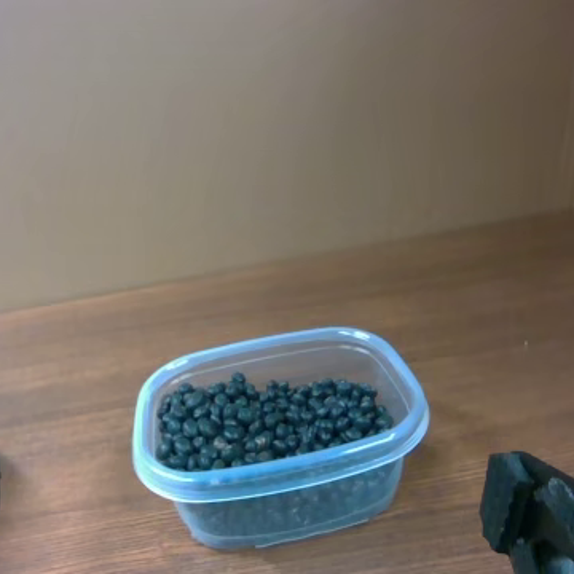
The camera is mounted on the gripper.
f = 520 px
which direction should the robot hand go, and how much, to face the bowl near [260, 504] straight on
(Unit: cm) Round it. Write numbers in words.
Right: zero centimetres, down: fourteen centimetres

Quick check: fingertips to the bowl near [260, 504], along the approach axis, how far, in cm? Round it. Write numbers in words.
Twelve centimetres

